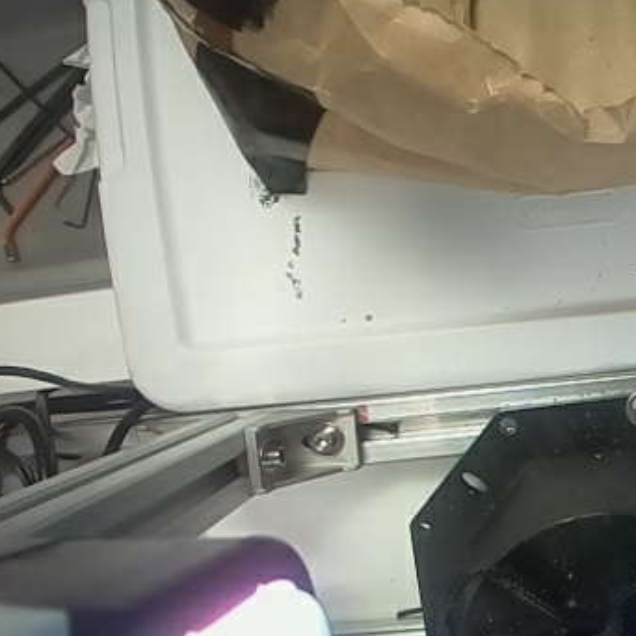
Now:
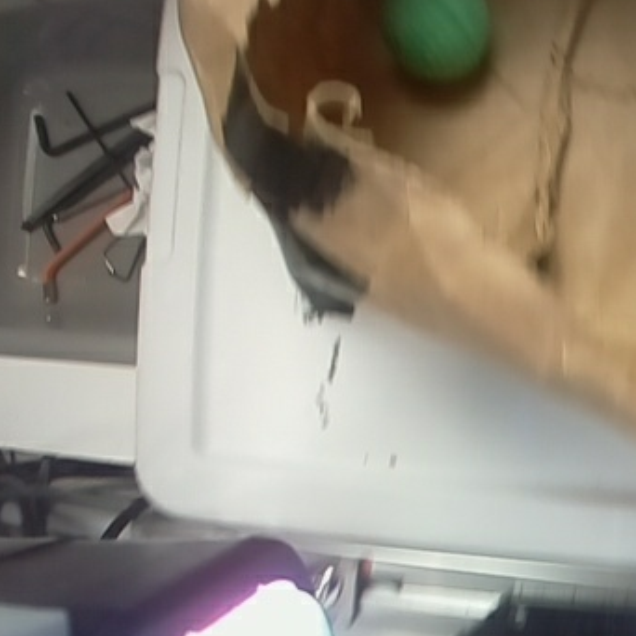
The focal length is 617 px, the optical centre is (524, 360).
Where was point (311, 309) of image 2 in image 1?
[267, 193]
